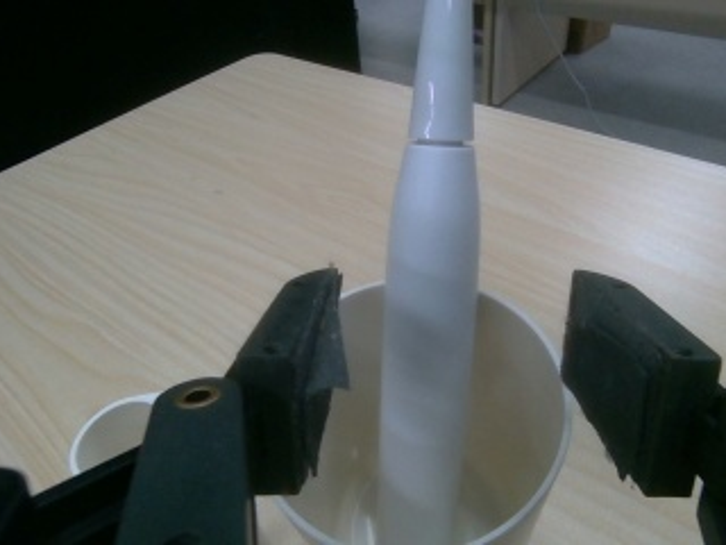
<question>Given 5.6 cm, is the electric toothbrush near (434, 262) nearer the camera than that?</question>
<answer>nope</answer>
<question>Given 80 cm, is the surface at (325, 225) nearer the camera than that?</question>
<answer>yep</answer>
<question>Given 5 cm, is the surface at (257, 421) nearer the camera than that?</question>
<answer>nope</answer>
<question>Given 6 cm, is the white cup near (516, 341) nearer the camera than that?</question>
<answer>nope</answer>
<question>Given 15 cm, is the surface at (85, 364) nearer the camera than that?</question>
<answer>nope</answer>
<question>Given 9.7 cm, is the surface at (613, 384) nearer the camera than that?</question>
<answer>yep</answer>
